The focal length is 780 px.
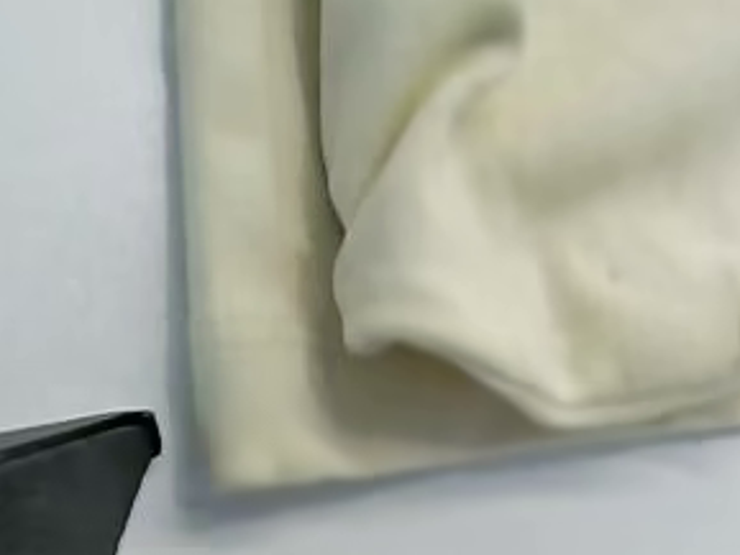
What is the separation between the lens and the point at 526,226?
12.3cm

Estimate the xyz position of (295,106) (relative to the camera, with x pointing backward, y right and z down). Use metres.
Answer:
(-0.126, -0.010, -0.025)

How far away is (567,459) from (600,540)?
19mm

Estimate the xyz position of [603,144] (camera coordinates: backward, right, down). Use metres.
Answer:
(-0.129, 0.039, -0.023)

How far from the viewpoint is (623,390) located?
12.8 cm

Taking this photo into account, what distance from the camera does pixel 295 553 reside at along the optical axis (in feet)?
0.38

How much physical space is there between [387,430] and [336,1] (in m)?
0.06

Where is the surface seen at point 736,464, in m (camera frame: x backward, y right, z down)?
(-0.158, 0.080, 0.041)

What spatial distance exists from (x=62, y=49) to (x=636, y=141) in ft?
0.29

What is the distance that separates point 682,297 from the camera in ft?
0.43

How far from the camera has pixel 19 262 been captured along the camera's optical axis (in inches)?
4.52

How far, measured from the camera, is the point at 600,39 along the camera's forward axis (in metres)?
0.13

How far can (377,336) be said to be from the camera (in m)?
0.12

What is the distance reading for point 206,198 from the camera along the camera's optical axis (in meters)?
0.12

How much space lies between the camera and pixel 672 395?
0.13 m

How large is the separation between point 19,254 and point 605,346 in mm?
86

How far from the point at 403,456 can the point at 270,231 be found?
39 millimetres
